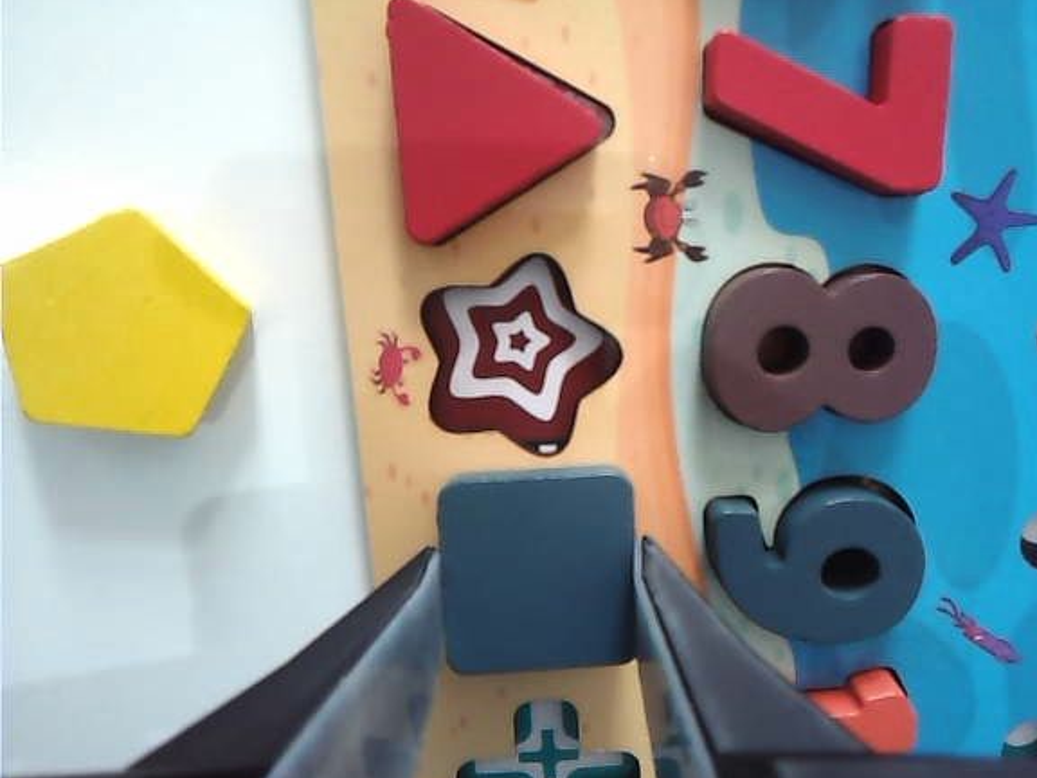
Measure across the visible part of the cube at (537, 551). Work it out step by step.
Actual size: about 3.3 cm
Opposite edges: (533, 470), (543, 669)
Size in pixels = sqrt((543 - 533)^2 + (669 - 470)^2) = 199 px
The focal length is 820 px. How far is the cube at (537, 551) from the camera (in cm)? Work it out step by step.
Distance = focal length * actual size / size in pixels = 820 * 3.3 / 199 = 13.6 cm
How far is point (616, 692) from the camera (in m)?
0.156
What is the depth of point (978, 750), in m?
0.163
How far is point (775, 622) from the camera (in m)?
0.148
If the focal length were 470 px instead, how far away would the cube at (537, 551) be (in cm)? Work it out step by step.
Distance = focal length * actual size / size in pixels = 470 * 3.3 / 199 = 7.8 cm
